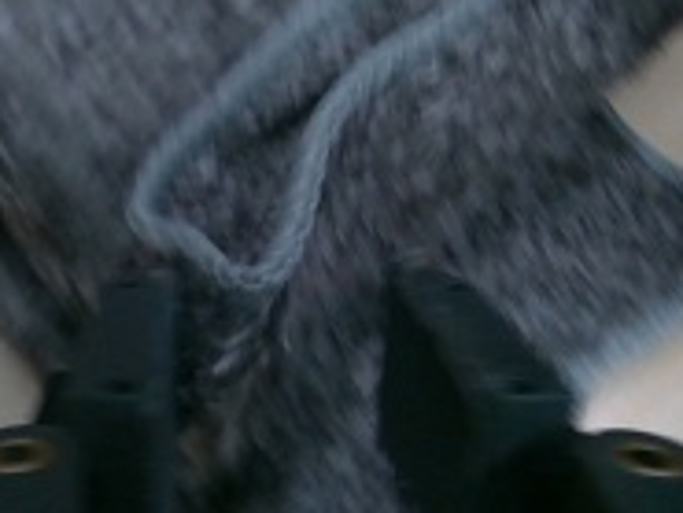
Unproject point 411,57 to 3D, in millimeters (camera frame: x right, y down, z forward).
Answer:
(12, -35, 146)

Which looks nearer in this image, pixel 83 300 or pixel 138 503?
pixel 138 503

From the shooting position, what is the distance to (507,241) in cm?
17.8

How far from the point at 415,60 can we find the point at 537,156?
48 millimetres

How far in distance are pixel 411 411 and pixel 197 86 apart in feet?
0.23

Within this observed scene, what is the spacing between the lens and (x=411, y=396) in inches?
3.68

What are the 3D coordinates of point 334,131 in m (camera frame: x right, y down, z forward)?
(-0.002, -0.021, 0.138)

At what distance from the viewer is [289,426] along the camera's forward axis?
4.84 inches

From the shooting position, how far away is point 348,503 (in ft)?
0.41

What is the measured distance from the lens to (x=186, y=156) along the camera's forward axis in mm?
124

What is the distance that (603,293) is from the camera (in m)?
0.18

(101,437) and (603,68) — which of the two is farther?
(603,68)

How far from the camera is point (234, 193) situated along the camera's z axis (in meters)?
0.13

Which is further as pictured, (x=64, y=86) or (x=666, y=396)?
(x=666, y=396)

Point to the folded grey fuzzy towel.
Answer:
(319, 164)

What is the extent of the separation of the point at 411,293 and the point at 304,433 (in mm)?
38

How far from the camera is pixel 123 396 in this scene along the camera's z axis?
0.07m

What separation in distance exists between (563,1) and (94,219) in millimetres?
103
